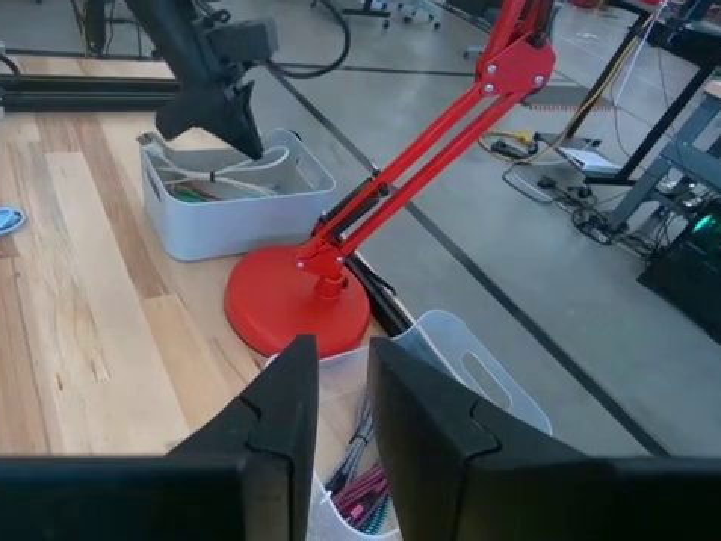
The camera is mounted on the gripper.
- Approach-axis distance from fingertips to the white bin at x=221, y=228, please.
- Looks like 396 mm.
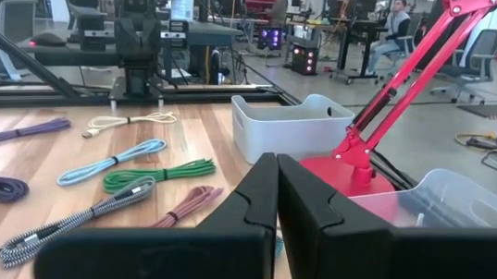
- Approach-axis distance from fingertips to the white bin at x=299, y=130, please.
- Looks like 339 mm.
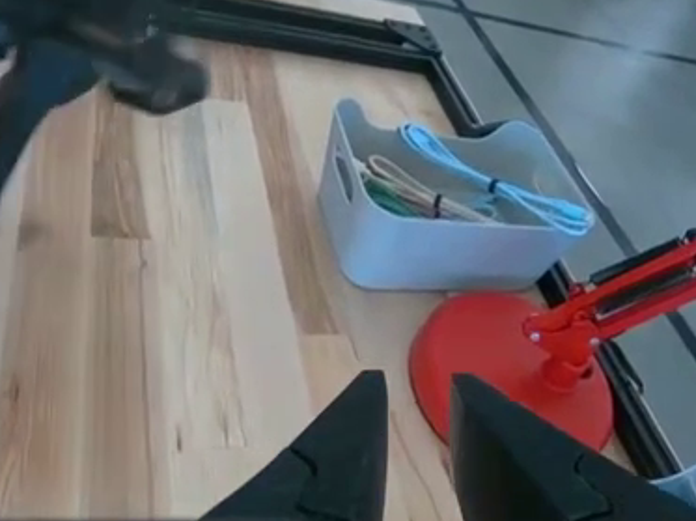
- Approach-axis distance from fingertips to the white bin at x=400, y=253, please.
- Looks like 321 mm.
